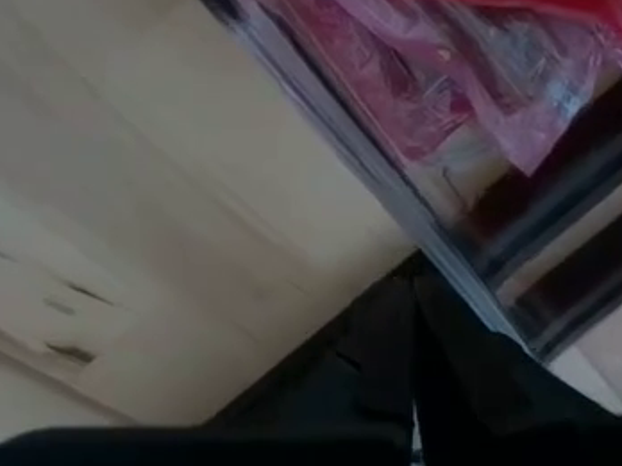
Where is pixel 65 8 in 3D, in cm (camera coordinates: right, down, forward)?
(-6.2, -5.7, 14.6)

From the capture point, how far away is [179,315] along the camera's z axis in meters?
0.201

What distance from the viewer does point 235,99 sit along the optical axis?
0.549ft

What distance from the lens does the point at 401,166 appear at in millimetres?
191

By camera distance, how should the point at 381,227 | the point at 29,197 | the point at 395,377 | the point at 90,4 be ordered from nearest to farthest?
the point at 395,377 → the point at 90,4 → the point at 29,197 → the point at 381,227

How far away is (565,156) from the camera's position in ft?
0.626

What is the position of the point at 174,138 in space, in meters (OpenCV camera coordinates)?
(-0.039, -0.028, 0.170)

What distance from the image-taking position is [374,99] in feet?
0.579

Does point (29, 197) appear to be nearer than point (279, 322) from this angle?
Yes

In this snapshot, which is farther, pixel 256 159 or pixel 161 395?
pixel 161 395

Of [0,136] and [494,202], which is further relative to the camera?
[494,202]

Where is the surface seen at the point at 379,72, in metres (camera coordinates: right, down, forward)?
(0.021, -0.048, 0.172)

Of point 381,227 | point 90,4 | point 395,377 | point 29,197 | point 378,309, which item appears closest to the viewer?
point 395,377

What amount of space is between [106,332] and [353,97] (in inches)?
4.42

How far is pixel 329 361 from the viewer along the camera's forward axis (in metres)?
0.073

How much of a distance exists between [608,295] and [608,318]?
0.052 ft

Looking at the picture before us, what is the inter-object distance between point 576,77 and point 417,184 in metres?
0.060

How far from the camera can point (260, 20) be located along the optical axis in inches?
6.21

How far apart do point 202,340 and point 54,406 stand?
56 mm

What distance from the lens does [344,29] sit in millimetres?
163

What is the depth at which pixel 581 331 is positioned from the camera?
0.774 feet

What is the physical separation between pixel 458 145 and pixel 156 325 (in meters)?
0.118

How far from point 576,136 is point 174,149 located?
129 millimetres
